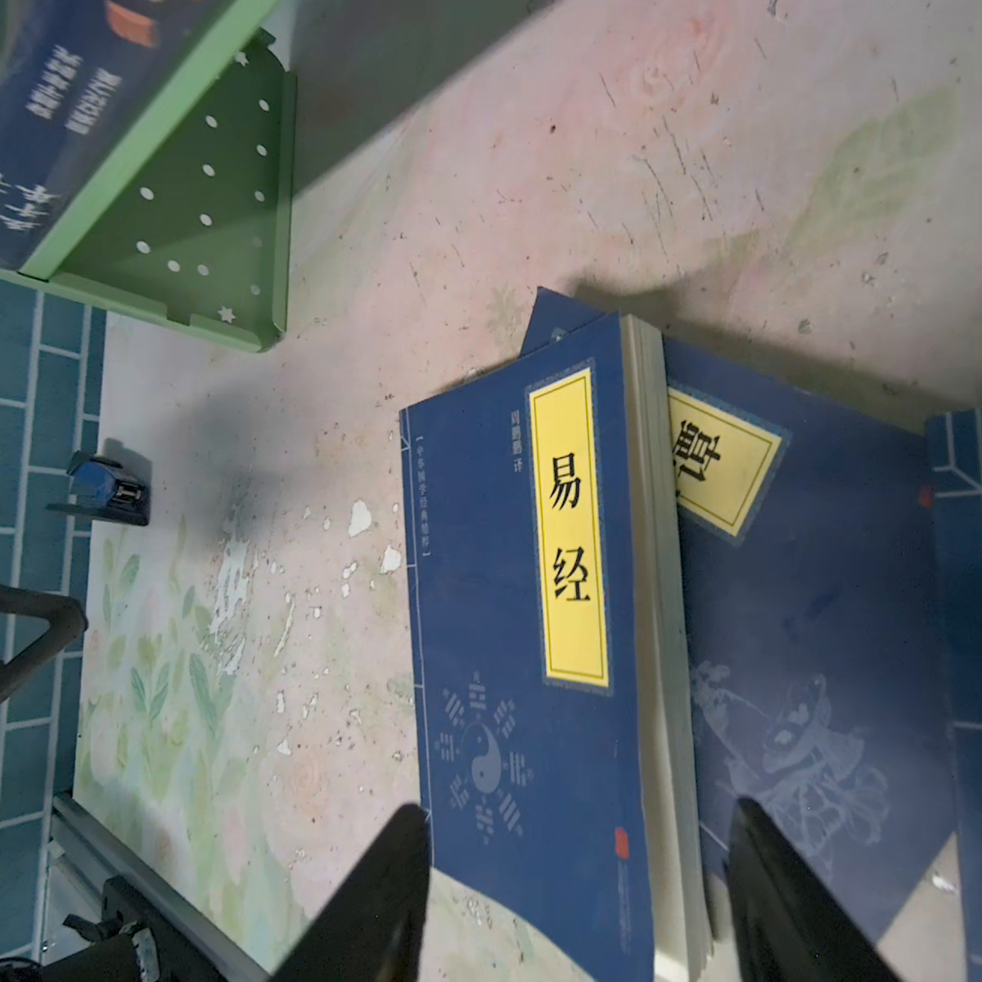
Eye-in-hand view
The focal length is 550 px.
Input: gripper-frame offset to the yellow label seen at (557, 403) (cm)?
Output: 0.1 centimeters to the left, 3.5 centimeters up and 11.9 centimeters forward to get there.
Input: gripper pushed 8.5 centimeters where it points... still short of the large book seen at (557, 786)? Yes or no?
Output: No
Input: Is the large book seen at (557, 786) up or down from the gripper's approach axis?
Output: To aim directly at the large book seen at (557, 786), the end effector must shift, in its own frame, down.
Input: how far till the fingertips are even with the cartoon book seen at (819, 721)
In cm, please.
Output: That'd be 4.8 centimeters.
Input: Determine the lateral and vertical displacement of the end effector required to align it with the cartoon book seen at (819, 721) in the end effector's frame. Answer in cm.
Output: Aligning the claw with the cartoon book seen at (819, 721) in the tool frame takes 7.0 centimeters to the right and 2.7 centimeters down.
